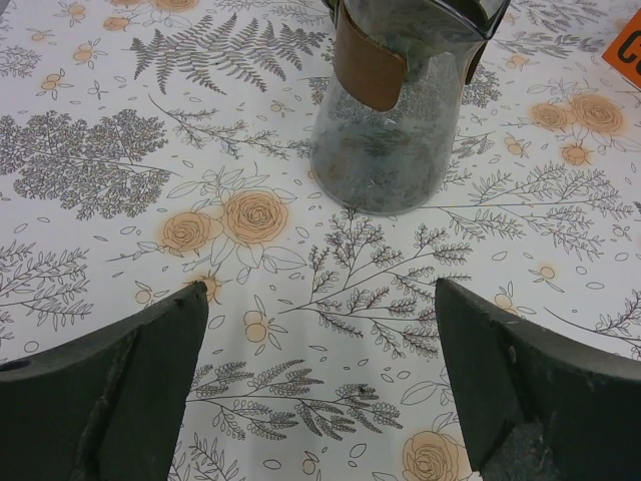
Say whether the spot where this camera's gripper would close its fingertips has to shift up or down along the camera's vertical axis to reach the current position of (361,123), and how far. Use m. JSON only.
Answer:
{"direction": "up", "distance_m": 0.080}

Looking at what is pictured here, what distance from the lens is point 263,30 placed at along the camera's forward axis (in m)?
0.33

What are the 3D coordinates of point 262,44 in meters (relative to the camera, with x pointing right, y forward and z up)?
(-0.052, 0.318, 0.161)

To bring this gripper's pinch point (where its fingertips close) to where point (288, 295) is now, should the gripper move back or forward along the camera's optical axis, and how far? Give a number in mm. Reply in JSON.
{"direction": "forward", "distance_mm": 65}

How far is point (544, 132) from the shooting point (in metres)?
0.29

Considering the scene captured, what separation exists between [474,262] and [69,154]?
0.26 meters

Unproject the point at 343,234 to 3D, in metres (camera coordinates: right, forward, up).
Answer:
(0.010, 0.235, 0.004)

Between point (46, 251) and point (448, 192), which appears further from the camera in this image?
point (448, 192)

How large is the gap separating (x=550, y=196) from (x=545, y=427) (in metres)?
0.22

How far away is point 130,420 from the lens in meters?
0.09

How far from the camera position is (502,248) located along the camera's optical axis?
239mm

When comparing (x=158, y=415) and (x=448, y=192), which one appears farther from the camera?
(x=448, y=192)

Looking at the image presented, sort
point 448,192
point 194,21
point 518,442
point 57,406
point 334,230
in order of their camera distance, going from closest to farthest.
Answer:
point 57,406
point 518,442
point 334,230
point 448,192
point 194,21

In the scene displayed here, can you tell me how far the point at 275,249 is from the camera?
0.746 feet

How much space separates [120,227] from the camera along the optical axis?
0.743 ft

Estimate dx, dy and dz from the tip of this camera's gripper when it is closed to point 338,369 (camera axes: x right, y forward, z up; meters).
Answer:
(0.008, 0.048, -0.044)

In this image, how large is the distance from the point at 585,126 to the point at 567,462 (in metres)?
0.30

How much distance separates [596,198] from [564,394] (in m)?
0.25

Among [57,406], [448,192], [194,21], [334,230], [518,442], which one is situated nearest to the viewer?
[57,406]

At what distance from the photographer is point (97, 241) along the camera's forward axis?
22.1 centimetres

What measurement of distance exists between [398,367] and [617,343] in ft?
0.41

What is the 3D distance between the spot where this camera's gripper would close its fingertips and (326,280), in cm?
7.1

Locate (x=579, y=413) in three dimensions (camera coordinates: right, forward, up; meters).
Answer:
(0.043, 0.066, -0.029)

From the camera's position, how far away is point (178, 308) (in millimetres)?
119

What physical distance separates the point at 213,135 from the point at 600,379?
25.5cm

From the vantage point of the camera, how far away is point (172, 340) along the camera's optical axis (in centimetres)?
11.4

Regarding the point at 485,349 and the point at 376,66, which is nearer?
the point at 485,349
